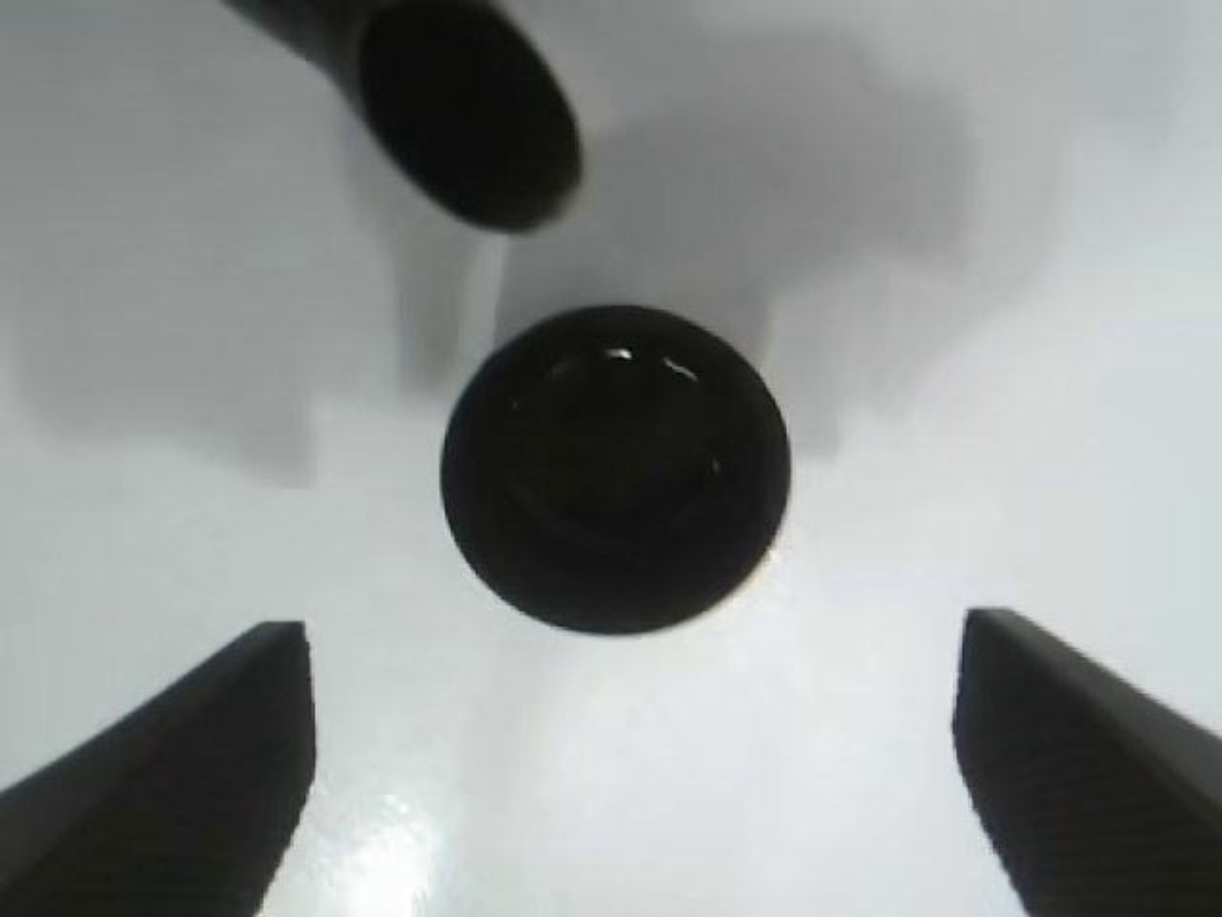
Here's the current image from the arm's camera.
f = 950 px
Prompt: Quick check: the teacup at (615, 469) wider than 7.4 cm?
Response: No

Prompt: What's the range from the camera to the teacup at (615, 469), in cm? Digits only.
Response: 16.6

